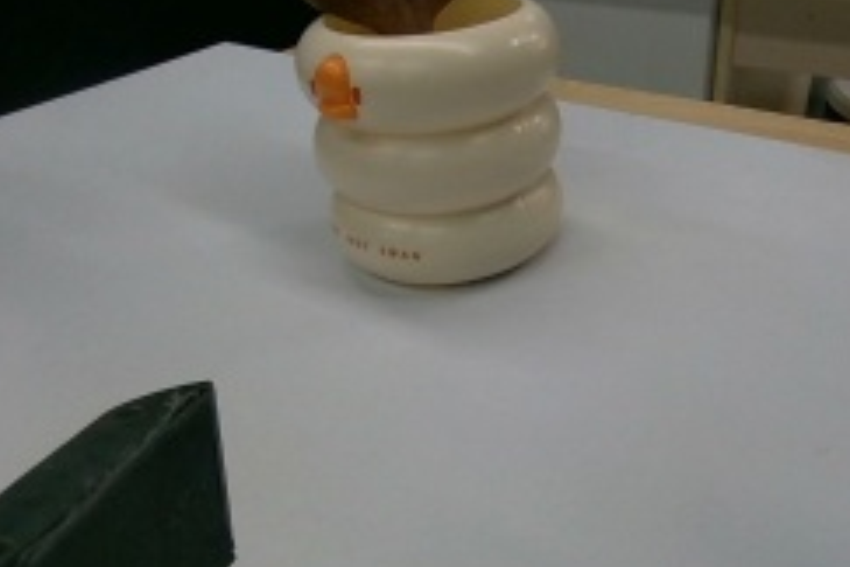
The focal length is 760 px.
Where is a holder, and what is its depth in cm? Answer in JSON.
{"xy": [438, 134], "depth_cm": 28.1}
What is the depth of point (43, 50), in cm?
86.1
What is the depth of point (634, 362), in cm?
27.2
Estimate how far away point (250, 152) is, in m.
0.46
